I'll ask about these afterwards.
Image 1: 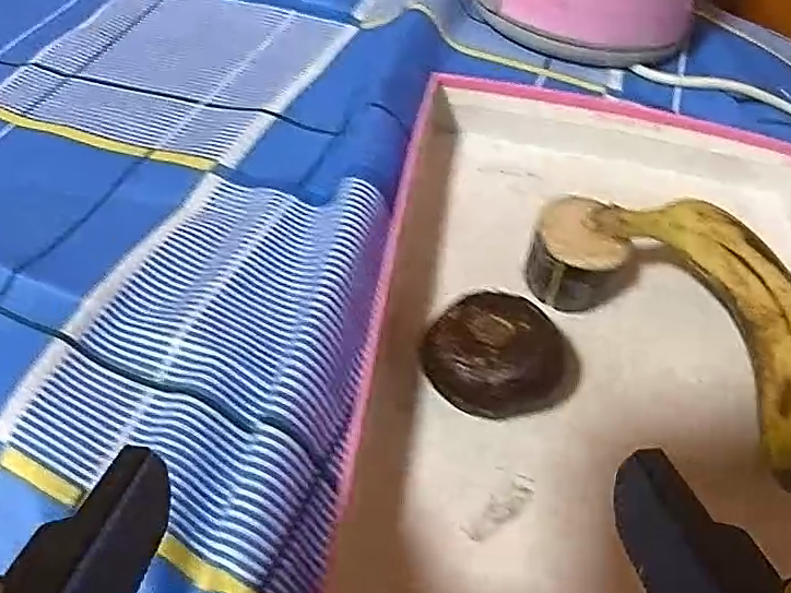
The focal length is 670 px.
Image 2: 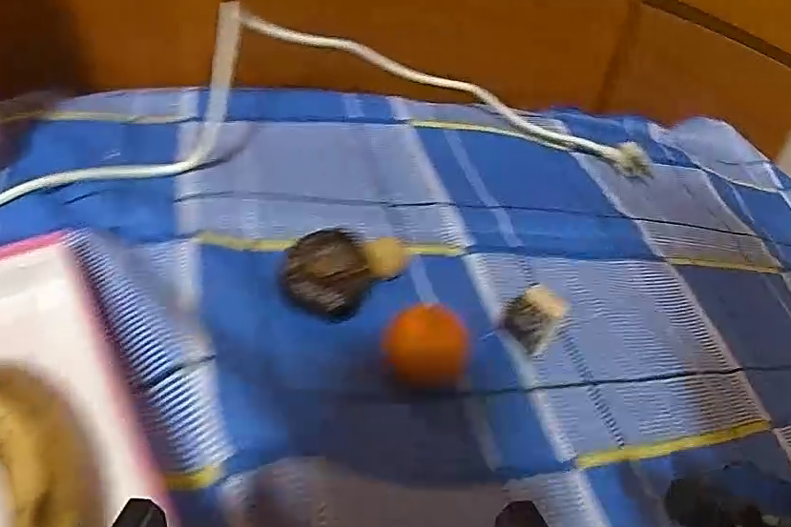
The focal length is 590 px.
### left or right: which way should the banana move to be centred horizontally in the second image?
Right

